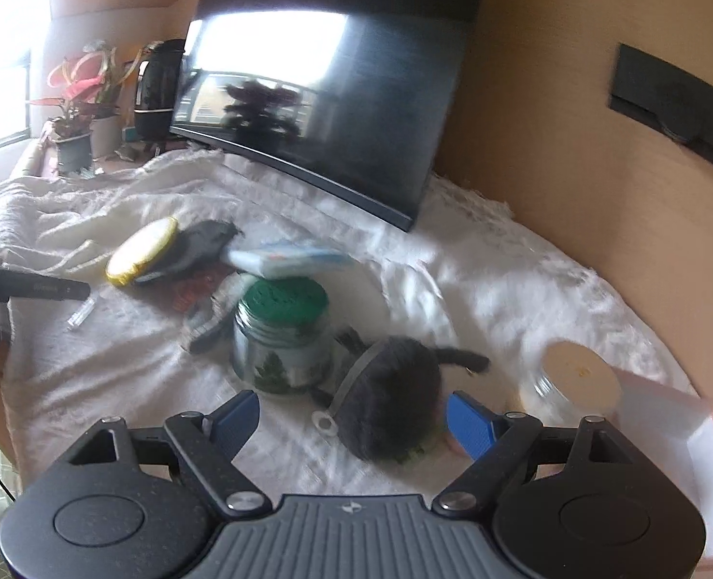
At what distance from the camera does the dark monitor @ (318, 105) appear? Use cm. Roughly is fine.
44 cm
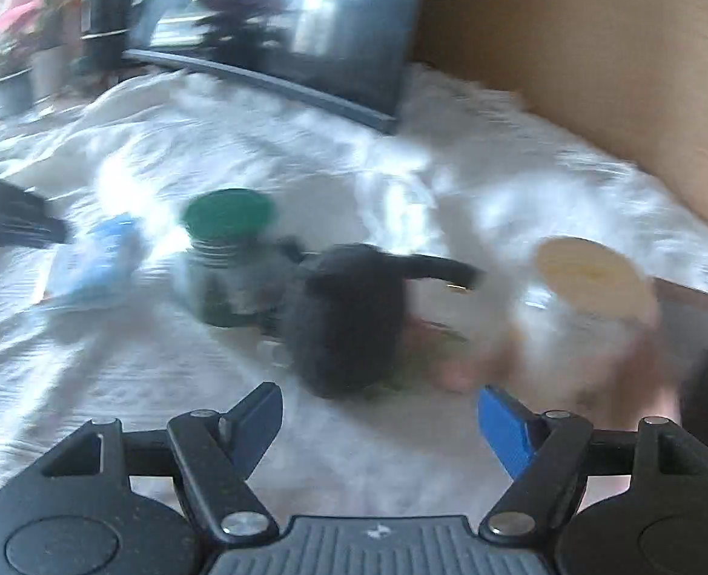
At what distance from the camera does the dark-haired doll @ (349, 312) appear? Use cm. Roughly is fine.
23 cm
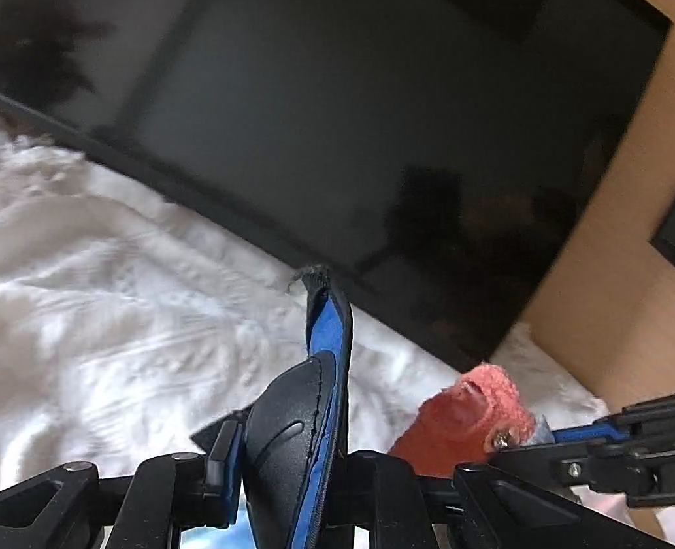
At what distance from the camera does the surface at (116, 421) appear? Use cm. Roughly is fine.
29 cm
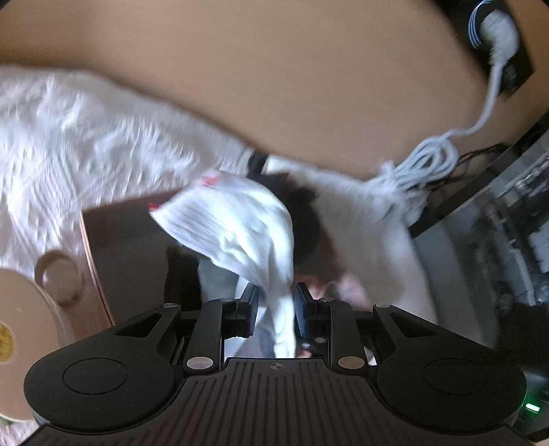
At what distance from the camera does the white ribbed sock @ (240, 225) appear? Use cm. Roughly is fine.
13 cm
